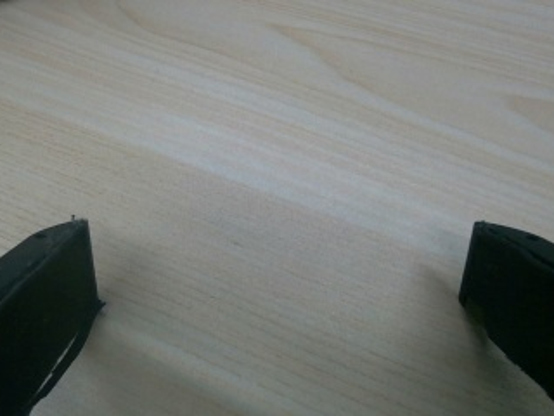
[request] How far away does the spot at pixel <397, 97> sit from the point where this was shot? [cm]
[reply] 13.2 centimetres
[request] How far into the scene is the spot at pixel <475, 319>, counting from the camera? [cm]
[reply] 10.0 centimetres
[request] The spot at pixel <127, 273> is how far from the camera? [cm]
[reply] 9.8 centimetres
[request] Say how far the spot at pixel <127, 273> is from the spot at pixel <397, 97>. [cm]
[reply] 10.4 centimetres
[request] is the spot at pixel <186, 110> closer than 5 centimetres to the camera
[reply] no
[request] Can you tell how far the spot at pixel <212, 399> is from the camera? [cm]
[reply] 8.6 centimetres
